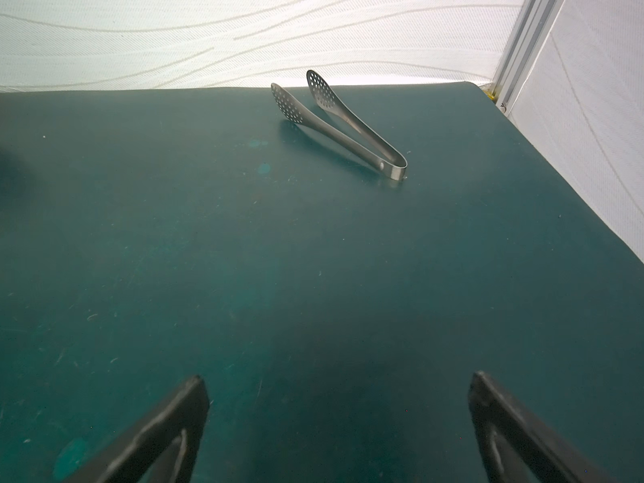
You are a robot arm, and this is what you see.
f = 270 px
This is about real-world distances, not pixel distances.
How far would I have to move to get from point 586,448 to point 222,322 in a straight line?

Approx. 21.6 centimeters

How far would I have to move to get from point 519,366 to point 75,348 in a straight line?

Approx. 27.1 centimeters

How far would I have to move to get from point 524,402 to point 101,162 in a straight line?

Approx. 39.7 centimeters

